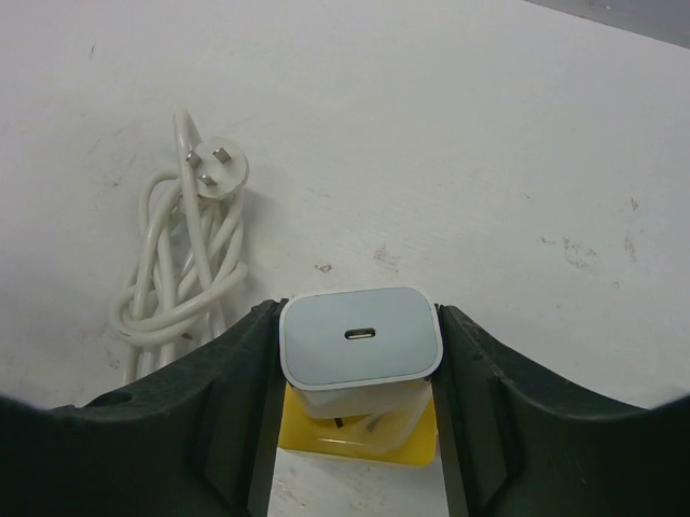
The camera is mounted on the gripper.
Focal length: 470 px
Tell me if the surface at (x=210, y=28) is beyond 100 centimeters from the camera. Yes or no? No
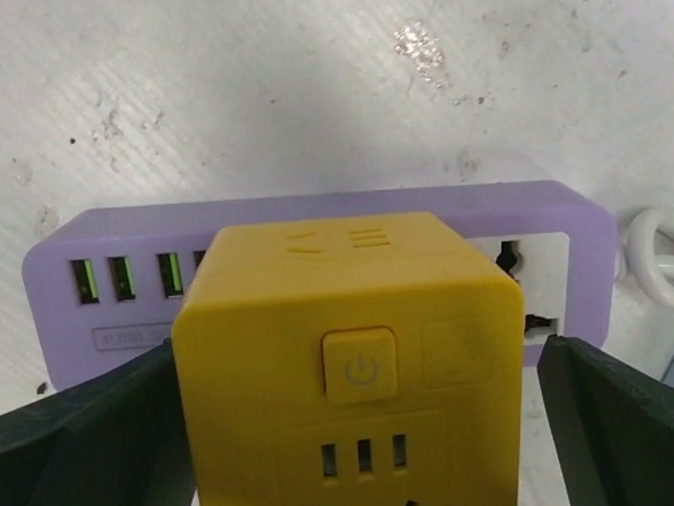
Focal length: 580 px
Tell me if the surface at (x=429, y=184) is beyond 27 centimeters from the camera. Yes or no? No
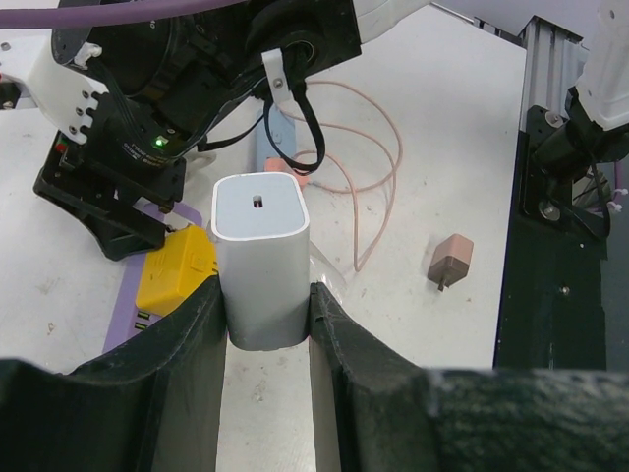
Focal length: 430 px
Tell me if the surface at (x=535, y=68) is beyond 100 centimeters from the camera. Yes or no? No
